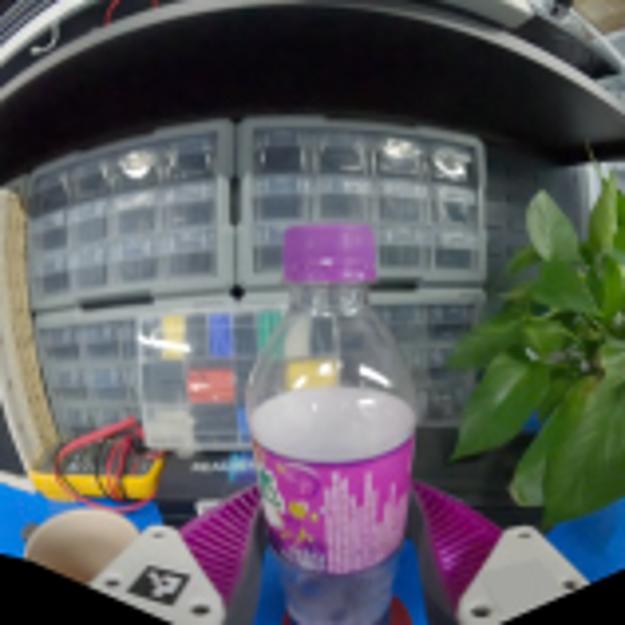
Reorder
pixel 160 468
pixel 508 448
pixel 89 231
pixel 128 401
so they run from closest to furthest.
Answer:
pixel 508 448
pixel 160 468
pixel 89 231
pixel 128 401

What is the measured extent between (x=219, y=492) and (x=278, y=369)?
0.674ft

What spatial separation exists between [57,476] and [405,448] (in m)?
0.357

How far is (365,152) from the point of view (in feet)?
1.097

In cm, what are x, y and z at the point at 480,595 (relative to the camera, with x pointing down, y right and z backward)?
(7.0, 4.1, -5.6)

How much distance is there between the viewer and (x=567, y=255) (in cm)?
22.3

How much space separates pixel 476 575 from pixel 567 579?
28 mm

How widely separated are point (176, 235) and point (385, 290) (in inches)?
8.99

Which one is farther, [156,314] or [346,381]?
[156,314]

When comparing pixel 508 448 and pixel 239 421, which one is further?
pixel 239 421

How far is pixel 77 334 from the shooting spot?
0.337 metres

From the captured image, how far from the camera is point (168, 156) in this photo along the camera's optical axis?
1.030 ft

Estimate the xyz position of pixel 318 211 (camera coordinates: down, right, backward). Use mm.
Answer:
(-103, 5, -342)

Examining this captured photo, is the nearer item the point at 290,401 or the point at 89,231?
the point at 290,401

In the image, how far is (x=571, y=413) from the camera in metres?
0.159

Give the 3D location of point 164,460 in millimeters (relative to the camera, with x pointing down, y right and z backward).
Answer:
(146, -154, -306)

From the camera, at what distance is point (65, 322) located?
0.332 metres

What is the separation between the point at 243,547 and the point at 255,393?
0.170ft

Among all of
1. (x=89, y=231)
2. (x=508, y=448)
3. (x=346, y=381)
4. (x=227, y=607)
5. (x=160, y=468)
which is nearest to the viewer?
(x=227, y=607)

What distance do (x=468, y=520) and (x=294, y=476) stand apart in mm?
65

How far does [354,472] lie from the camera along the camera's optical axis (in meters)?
0.090

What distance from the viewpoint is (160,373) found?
30.1 centimetres

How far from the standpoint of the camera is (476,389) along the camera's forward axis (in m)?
0.226
